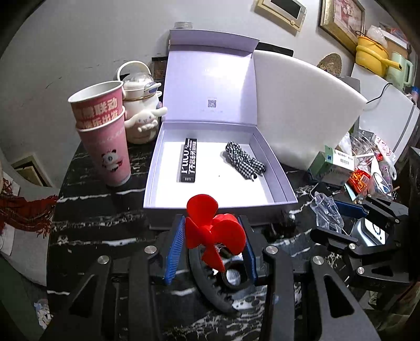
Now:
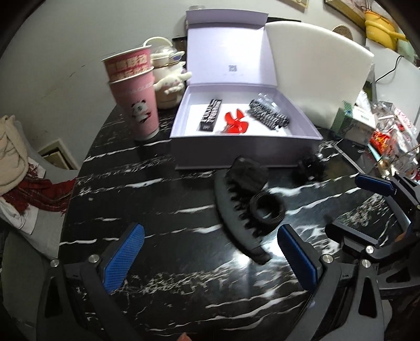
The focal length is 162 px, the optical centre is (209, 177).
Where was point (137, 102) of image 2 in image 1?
[107, 152]
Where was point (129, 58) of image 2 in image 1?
[96, 104]
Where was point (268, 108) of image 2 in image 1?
[245, 154]
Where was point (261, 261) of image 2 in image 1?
[232, 317]
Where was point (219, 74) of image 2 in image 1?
[197, 110]
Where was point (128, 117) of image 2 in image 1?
[98, 165]
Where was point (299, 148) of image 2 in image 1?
[272, 211]
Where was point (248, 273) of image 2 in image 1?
[220, 326]
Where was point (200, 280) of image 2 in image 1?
[181, 332]
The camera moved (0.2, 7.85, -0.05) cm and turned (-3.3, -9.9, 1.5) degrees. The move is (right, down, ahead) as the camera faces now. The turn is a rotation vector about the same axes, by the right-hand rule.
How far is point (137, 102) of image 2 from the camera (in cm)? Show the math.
In image 1: (107, 152)
Lens distortion: too large to triangulate
Depth by eye: about 22.9 cm
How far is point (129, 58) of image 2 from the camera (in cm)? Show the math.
In image 1: (96, 104)
Lens distortion: too large to triangulate
Depth by eye: about 16.8 cm
